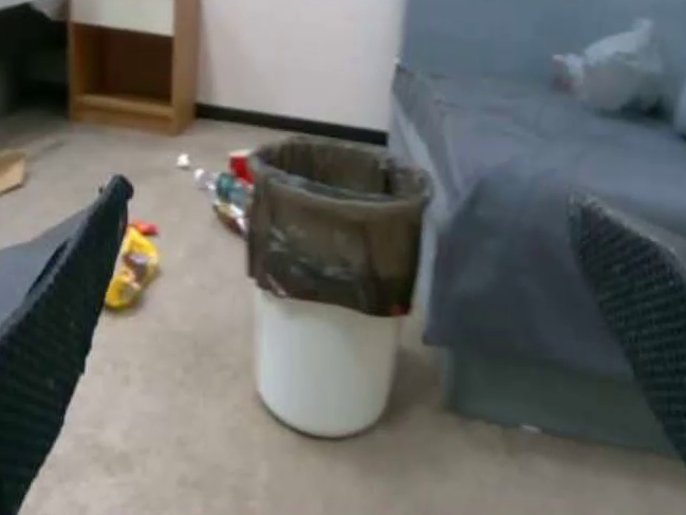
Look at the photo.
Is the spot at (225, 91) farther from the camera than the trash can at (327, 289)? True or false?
True.

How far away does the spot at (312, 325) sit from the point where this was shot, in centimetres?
63.7

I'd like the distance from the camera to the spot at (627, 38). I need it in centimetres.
122.4

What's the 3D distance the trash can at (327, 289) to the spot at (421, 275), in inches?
8.4

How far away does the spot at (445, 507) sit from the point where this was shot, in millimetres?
625

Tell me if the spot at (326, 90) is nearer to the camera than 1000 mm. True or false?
False.

